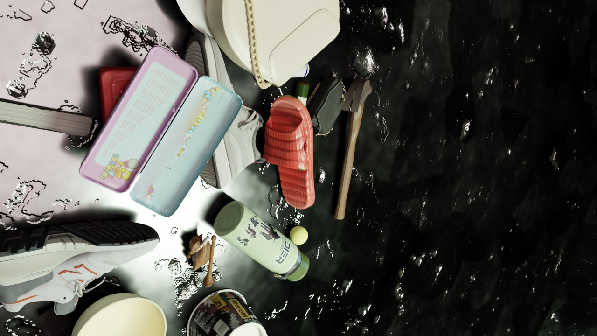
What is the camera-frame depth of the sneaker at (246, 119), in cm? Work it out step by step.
Edges: (199, 32), (221, 189)
Physical size parallel to the image plane ≈ 27.3 cm
Apparent size = √((221 − 199)² + (189 − 32)²) = 159 px
Focal length ≈ 430 px
Depth = focal length × physical size / apparent size = 430 × 27.3 / 159 = 73.8 cm
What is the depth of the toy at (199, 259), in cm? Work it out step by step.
Edges: (212, 235), (208, 287)
Physical size parallel to the image plane ≈ 9.7 cm
Apparent size = √((212 − 208)² + (287 − 235)²) = 52 px
Depth = focal length × physical size / apparent size = 430 × 9.7 / 52 = 80.2 cm
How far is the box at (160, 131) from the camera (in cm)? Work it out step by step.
Edges: (192, 66), (116, 192)
Physical size parallel to the image plane ≈ 20.8 cm
Apparent size = √((192 − 116)² + (192 − 66)²) = 147 px
Depth = focal length × physical size / apparent size = 430 × 20.8 / 147 = 60.8 cm
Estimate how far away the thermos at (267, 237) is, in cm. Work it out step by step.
Edges: (219, 212), (306, 273)
Physical size parallel to the image plane ≈ 21.5 cm
Apparent size = √((306 − 219)² + (273 − 212)²) = 106 px
Depth = focal length × physical size / apparent size = 430 × 21.5 / 106 = 87.2 cm
